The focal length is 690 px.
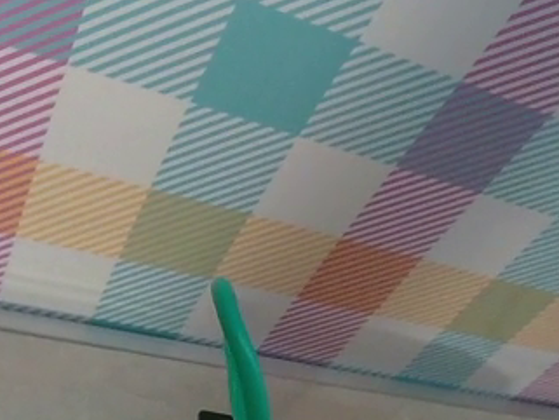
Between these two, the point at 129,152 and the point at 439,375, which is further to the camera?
the point at 439,375

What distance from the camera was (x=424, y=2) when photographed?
17.92 inches

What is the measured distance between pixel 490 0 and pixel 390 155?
13.8 centimetres

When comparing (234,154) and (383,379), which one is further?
(383,379)

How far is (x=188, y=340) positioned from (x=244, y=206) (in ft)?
0.619

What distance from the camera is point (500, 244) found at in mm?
641

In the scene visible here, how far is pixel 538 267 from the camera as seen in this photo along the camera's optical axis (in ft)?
2.204

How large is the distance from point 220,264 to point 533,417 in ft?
1.506

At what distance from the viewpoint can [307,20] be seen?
453mm

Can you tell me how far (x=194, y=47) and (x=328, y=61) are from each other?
93 millimetres

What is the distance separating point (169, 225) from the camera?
22.44 inches

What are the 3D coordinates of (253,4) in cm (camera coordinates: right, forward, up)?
(-1.7, 44.0, 13.0)

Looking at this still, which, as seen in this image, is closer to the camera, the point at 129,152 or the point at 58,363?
the point at 129,152

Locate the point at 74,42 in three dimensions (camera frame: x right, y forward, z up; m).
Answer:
(-0.134, 0.442, 0.108)

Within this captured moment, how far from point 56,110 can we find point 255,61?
0.143 meters

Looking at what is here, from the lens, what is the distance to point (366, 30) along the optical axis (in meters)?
0.464

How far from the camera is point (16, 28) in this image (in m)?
0.430

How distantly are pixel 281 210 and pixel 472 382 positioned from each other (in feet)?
1.270

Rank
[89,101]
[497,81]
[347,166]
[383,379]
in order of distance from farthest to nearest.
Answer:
[383,379]
[347,166]
[497,81]
[89,101]

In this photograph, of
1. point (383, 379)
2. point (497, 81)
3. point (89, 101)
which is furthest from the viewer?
point (383, 379)

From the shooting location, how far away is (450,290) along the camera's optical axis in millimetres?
680

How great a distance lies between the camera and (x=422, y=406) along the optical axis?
0.745m

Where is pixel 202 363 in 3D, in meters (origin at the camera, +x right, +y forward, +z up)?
(-0.075, 0.658, -0.149)
